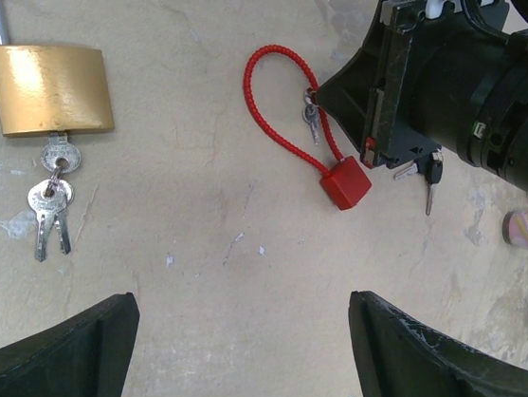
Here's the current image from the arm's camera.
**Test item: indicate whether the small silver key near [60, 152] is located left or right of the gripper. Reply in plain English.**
Left, judging by the image.

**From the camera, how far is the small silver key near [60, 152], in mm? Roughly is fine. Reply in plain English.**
About 225 millimeters.

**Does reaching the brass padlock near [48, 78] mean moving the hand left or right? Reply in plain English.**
Hmm, left.

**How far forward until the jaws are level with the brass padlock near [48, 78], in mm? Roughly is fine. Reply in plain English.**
123 millimeters along the approach axis.

